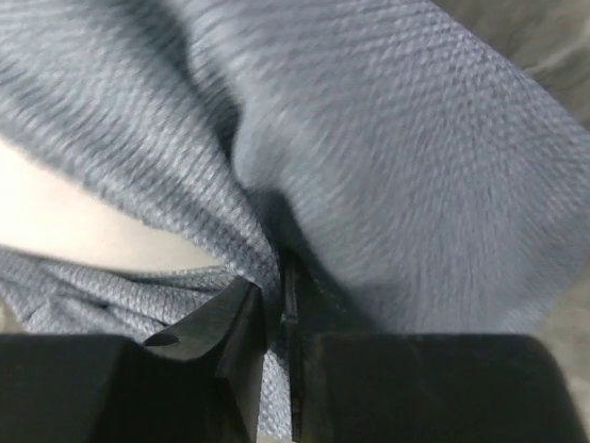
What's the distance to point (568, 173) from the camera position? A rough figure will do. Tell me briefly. Point (568, 173) sits 14 cm from the camera.
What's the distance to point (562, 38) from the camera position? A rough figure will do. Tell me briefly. Point (562, 38) sits 18 cm from the camera.
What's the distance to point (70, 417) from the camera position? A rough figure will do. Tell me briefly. Point (70, 417) sits 3 cm from the camera.
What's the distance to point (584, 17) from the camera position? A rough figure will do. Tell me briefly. Point (584, 17) sits 17 cm from the camera.
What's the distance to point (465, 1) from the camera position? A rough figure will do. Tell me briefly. Point (465, 1) sits 19 cm from the camera.
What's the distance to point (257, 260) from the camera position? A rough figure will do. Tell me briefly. Point (257, 260) sits 12 cm from the camera.
